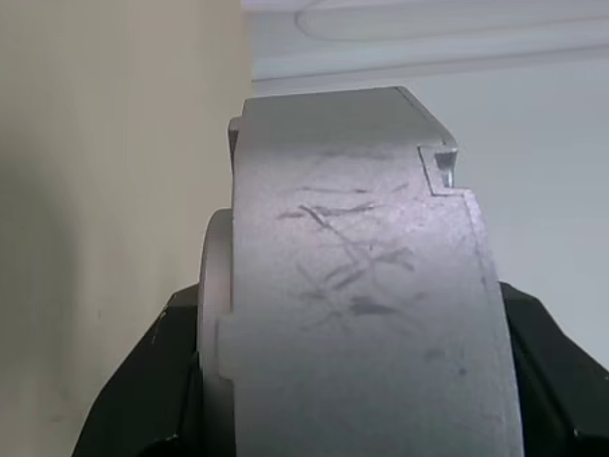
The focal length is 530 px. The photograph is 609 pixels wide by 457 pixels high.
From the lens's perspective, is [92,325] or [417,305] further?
[92,325]

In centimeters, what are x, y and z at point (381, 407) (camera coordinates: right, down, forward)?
(0.9, 2.1, 6.1)

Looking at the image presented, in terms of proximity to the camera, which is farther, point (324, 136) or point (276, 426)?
point (324, 136)

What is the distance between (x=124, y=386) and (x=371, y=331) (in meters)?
0.032

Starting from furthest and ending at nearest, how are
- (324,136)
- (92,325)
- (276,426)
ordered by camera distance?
(92,325)
(324,136)
(276,426)

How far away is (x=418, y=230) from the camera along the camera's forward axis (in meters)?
0.070

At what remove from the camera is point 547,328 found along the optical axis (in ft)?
0.247

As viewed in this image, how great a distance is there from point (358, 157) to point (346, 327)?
0.083 feet

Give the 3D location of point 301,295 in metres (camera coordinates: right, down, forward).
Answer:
(0.000, 0.008, 0.066)

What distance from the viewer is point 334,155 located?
7.7 cm

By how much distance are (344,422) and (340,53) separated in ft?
3.062

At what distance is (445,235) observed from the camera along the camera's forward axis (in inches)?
2.77

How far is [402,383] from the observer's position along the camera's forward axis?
62mm

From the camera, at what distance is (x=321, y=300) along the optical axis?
0.066 metres

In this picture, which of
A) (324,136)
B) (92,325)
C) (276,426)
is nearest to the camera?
(276,426)

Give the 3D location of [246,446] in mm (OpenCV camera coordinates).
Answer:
(-7, 25, 60)

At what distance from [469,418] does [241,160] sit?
0.146 feet

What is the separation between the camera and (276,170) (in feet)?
0.246

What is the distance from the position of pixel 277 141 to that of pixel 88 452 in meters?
0.048

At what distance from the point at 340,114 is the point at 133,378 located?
0.168 ft

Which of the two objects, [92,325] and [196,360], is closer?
[196,360]

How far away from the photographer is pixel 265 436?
60 mm

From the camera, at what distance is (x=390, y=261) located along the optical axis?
0.068 meters
